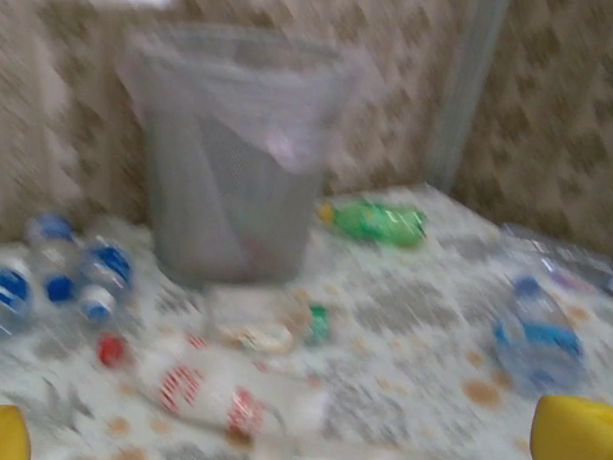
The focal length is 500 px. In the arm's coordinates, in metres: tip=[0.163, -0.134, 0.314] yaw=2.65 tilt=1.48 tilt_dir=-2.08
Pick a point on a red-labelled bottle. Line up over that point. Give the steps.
Red-labelled bottle: at (204, 393)
Where the gripper would land: below the picture
Error right in the picture: about -0.027 m
Error up in the picture: about 0.251 m
Picture right, in the arm's axes = (cos(yaw), sin(yaw)) = (cos(2.65), sin(2.65)) = (-0.882, 0.472)
Picture up, in the arm's axes = (-sin(yaw), cos(yaw)) = (-0.472, -0.882)
Move = error right * picture right + error up * picture up = -0.027 * (-0.882, 0.472) + 0.251 * (-0.472, -0.882) = (-0.095, -0.234) m
Goal = tip + move = (0.163, -0.134) + (-0.095, -0.234) = (0.068, -0.368) m
Length of the move = sqrt((-0.095)^2 + (-0.234)^2) = 0.253 m
Lined up already (within 0.02 m)? 0.253 >= 0.02, so no
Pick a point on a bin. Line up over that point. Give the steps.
Bin: at (237, 152)
Where the gripper would land: below the picture
Error right in the picture: about -0.020 m
Error up in the picture: about 0.428 m
Picture right, in the arm's axes = (cos(yaw), sin(yaw)) = (cos(2.65), sin(2.65)) = (-0.882, 0.472)
Picture up, in the arm's axes = (-sin(yaw), cos(yaw)) = (-0.472, -0.882)
Move = error right * picture right + error up * picture up = -0.020 * (-0.882, 0.472) + 0.428 * (-0.472, -0.882) = (-0.184, -0.387) m
Goal = tip + move = (0.163, -0.134) + (-0.184, -0.387) = (-0.021, -0.521) m
Length of the move = sqrt((-0.184)^2 + (-0.387)^2) = 0.429 m
Lined up already (within 0.02 m)? 0.429 >= 0.02, so no
